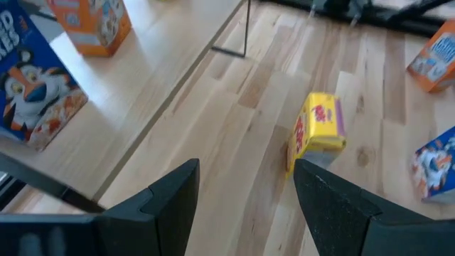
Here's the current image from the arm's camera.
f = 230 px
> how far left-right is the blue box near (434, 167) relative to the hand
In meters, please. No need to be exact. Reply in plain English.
With respect to the gripper tips, the lateral displacement of the blue box near (434, 167) is 0.28 m right.
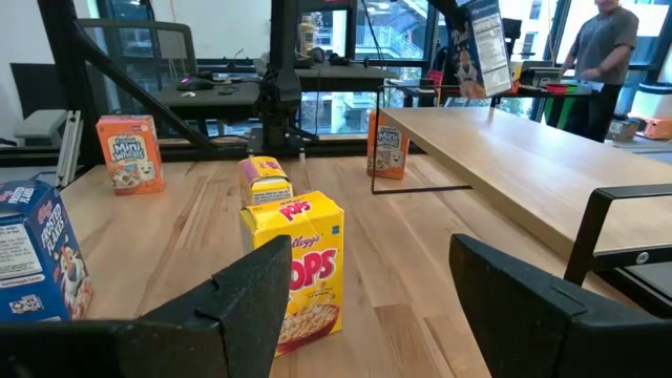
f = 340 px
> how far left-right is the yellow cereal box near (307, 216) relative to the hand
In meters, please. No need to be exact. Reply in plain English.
With respect to the gripper tips, the lateral displacement of the yellow cereal box near (307, 216) is 0.04 m left.
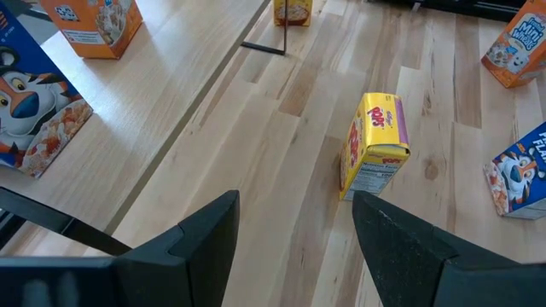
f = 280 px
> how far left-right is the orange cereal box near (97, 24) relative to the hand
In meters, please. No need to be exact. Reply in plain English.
With respect to the gripper tips, the lateral displacement of the orange cereal box near (97, 24) is 0.17 m left.
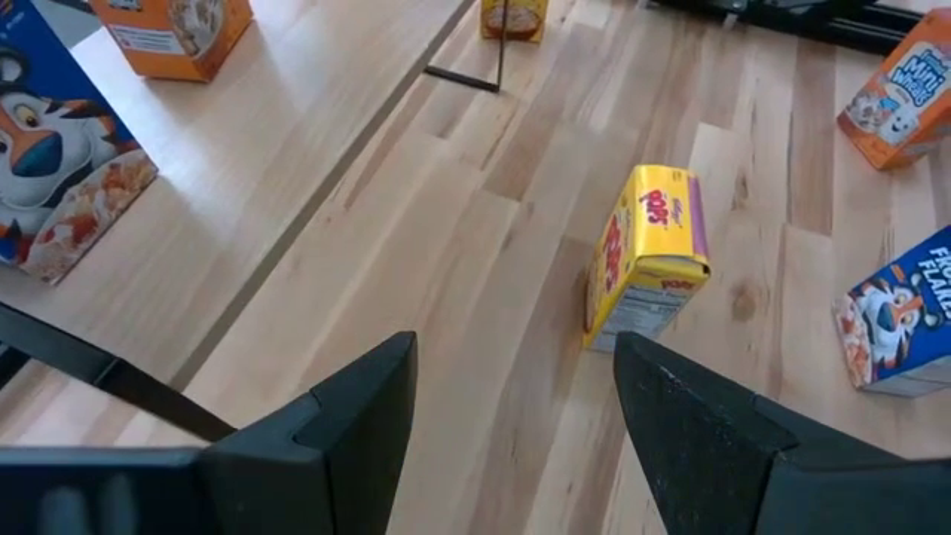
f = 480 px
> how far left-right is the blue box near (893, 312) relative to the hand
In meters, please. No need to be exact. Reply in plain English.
With respect to the gripper tips, the lateral displacement of the blue box near (893, 312) is 0.27 m right.
